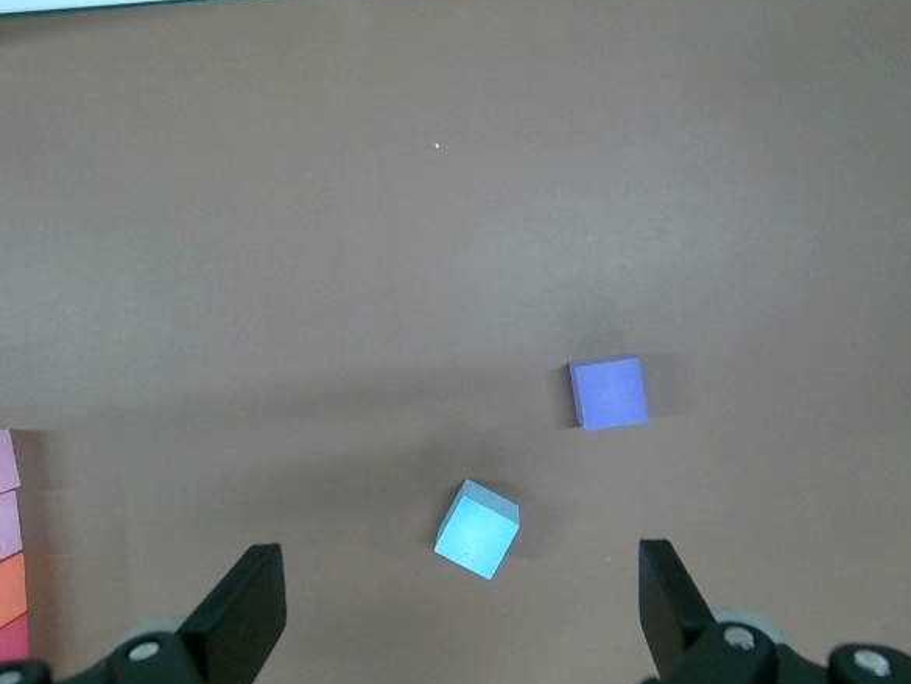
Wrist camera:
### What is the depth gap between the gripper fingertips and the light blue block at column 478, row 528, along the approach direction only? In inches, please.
14.8 inches more.

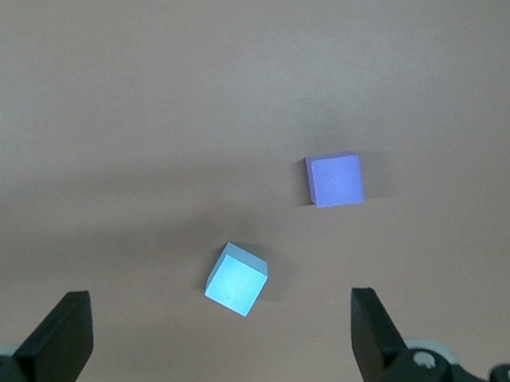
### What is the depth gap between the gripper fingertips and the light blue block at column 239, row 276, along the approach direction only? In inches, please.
14.7 inches more.

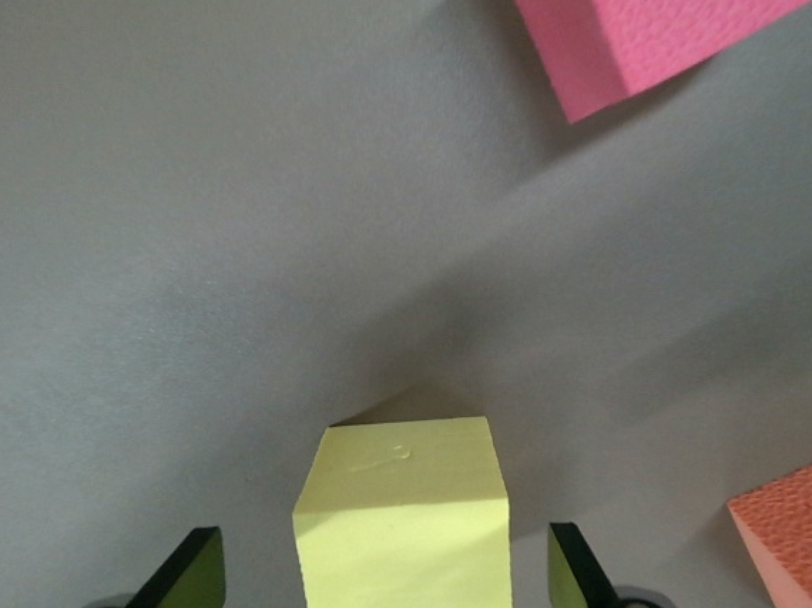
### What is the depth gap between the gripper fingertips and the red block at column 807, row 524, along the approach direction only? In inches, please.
1.2 inches more.

